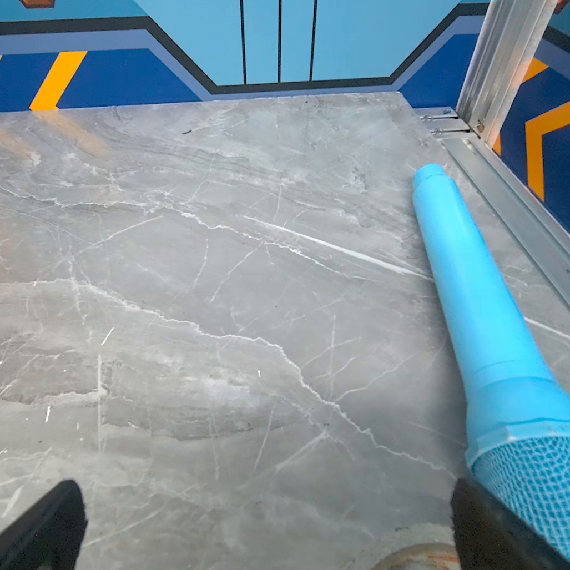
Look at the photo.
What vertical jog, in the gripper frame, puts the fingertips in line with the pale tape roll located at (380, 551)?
0.051 m down
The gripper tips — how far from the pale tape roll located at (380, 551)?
0.068 m
